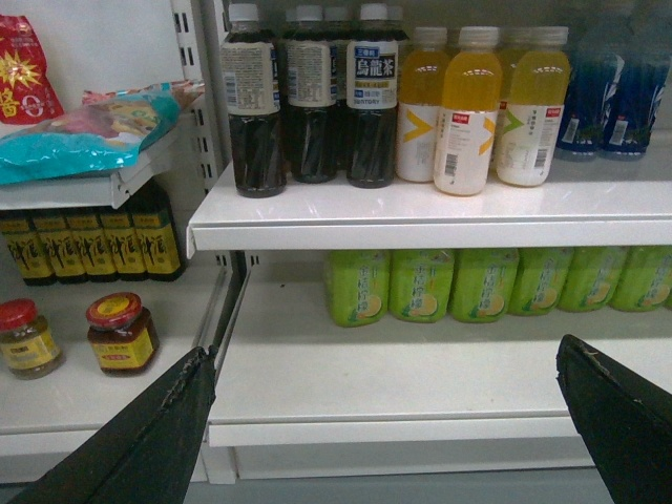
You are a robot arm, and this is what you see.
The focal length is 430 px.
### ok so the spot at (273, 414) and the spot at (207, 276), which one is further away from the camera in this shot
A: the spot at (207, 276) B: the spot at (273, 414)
A

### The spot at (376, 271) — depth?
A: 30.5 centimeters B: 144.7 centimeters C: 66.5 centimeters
C

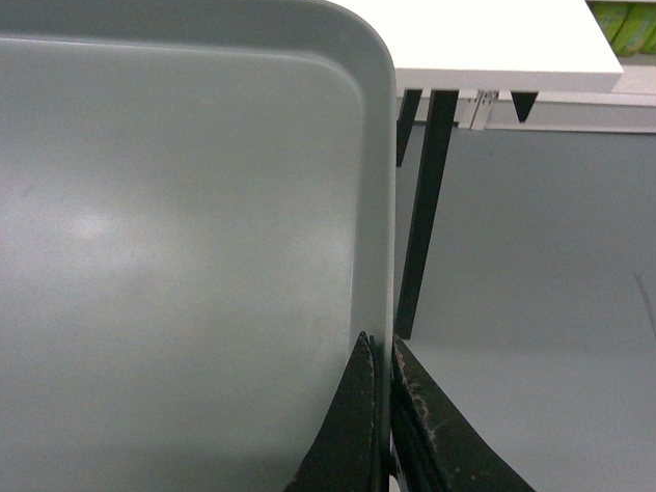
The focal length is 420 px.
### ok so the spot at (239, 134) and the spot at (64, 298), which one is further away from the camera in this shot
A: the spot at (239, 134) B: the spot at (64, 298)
A

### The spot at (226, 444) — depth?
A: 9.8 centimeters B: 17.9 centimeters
A

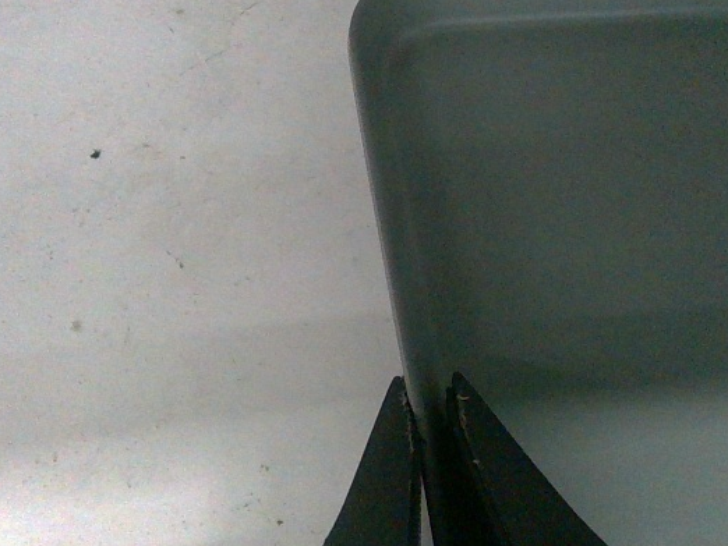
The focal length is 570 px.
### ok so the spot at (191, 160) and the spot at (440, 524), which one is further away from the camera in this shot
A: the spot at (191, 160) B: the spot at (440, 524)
A

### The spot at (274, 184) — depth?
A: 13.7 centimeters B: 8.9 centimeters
A

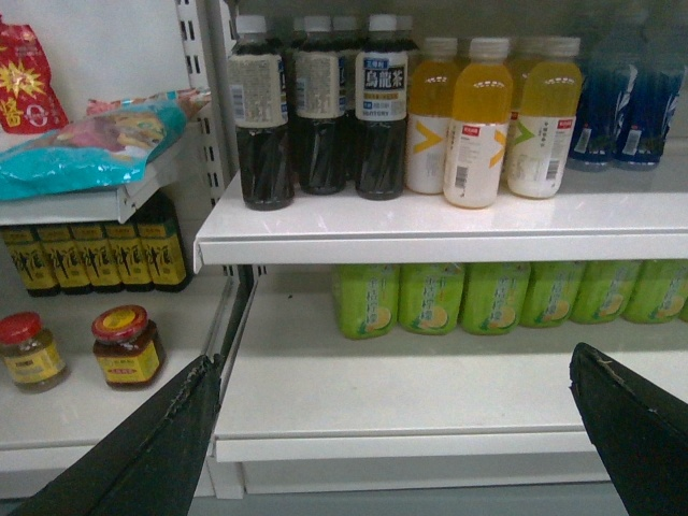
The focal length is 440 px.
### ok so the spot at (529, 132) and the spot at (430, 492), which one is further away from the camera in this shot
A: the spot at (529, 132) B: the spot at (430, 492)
B

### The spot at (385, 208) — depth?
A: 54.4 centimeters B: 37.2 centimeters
A

